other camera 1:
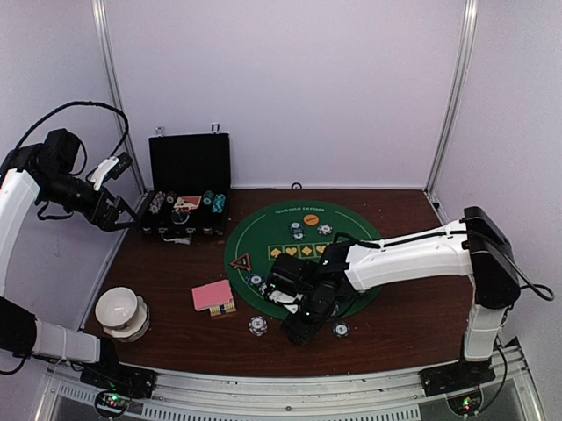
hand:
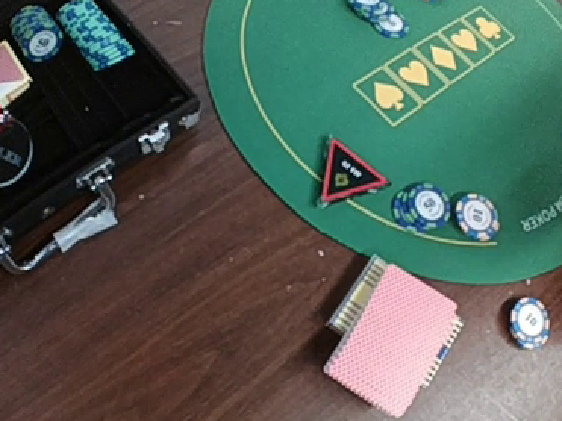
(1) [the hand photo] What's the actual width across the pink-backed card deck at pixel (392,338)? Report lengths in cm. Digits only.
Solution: 8.7
